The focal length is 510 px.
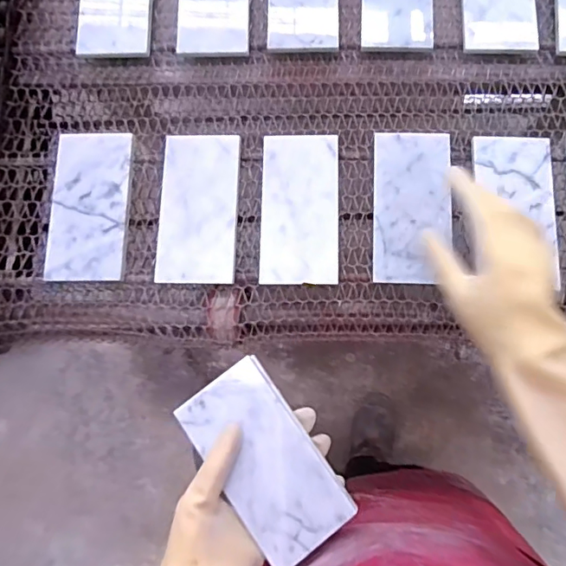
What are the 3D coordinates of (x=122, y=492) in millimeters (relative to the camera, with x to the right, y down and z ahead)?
(-367, 482, 1308)

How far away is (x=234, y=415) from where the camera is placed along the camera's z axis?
446 millimetres

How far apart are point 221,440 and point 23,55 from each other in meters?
0.473

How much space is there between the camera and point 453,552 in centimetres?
37.8

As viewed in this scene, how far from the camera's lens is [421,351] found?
4.143 ft

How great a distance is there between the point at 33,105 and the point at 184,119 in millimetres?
169

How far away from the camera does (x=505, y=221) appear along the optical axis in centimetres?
36.9

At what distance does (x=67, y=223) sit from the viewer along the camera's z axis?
529 millimetres

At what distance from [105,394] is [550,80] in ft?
3.887

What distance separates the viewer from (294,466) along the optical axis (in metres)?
0.435

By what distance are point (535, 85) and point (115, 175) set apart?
0.456 m

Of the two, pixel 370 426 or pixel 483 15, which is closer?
pixel 483 15

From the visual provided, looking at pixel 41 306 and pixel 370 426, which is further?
pixel 370 426

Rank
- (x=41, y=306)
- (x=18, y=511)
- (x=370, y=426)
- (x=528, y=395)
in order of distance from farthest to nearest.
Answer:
1. (x=18, y=511)
2. (x=370, y=426)
3. (x=41, y=306)
4. (x=528, y=395)

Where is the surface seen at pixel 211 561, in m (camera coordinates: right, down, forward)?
(-0.048, 0.197, 0.401)

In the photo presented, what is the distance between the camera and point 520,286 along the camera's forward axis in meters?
0.347

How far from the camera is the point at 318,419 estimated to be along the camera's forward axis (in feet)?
3.714

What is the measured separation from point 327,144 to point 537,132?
8.75 inches

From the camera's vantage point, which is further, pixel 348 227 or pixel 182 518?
pixel 348 227

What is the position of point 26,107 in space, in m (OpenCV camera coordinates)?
(-0.278, -0.194, 0.563)

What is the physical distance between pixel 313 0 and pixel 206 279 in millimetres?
328

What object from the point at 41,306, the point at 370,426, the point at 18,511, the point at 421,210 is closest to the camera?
the point at 421,210

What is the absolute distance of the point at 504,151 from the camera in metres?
0.485
